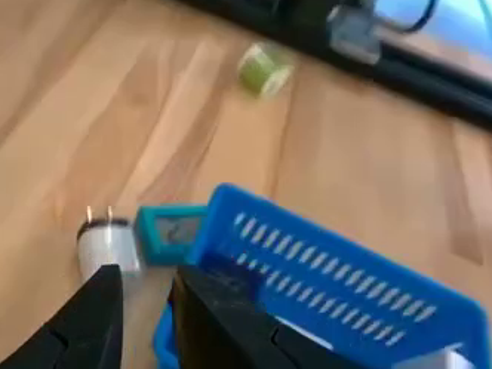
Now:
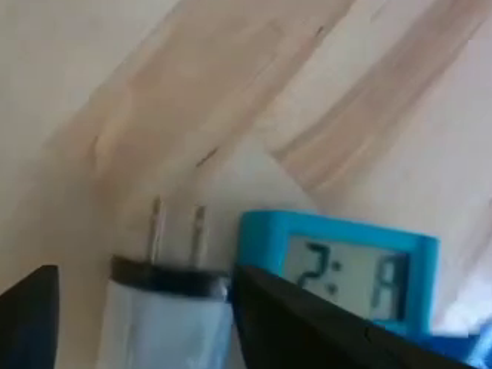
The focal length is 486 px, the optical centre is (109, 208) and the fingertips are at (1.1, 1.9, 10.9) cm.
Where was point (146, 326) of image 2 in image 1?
[91, 242]
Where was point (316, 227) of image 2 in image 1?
[166, 212]
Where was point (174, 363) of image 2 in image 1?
[107, 253]
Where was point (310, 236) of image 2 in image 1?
[165, 216]
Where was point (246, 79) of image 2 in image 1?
[117, 168]
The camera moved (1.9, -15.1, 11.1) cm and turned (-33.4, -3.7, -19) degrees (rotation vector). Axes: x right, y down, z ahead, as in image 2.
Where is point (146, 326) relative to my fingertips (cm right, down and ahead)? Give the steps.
Match in image 1: (91, 242)
Lens distortion: small
Without the rotation = (91, 242) rotated by (33.4, 3.7, 19) degrees = (163, -63)
Shift in y = -63 - 326 = -389 px
Pixels from centre = -63 - 208 = -271 px
Depth = (focal length · move down - pixels from centre · move ahead) / shift = (486 · (-15.1) - (-271) · 11.1) / (-389) = (-7338.6 - (-3008.1)) / (-389) = -4330.5 / (-389) = 11.1 cm
Right of the camera = (x - centre x) · depth / focal length = (146 - 109) · 11.1 / 486 = 0.8 cm
Down from the camera = (y - centre y) · depth / focal length = (326 - 208) · 11.1 / 486 = 2.7 cm
From the fingertips = (right, down, depth) - fingertips = (0.8, 2.7, 11.1) - (1.1, 1.9, 10.9) = (-0.3, 0.8, 0.2) cm
Is that point where the fingertips would close? yes
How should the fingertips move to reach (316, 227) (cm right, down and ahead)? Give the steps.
Match in image 1: (166, 212)
Lens distortion: small
Without the rotation = (166, 212) rotated by (33.4, 3.7, 19) degrees = (260, -72)
Shift in y = -72 - 227 = -299 px
Pixels from centre = -72 - 208 = -280 px
Depth = (focal length · move down - pixels from centre · move ahead) / shift = (486 · (-15.1) - (-280) · 11.1) / (-299) = (-7338.6 - (-3108)) / (-299) = -4230.6 / (-299) = 14.1 cm
Right of the camera = (x - centre x) · depth / focal length = (316 - 109) · 14.1 / 486 = 6.0 cm
Down from the camera = (y - centre y) · depth / focal length = (227 - 208) · 14.1 / 486 = 0.6 cm
From the fingertips = (right, down, depth) - fingertips = (6.0, 0.6, 14.1) - (1.1, 1.9, 10.9) = (4.9, -1.3, 3.2) cm
Is that point where the fingertips would close? no
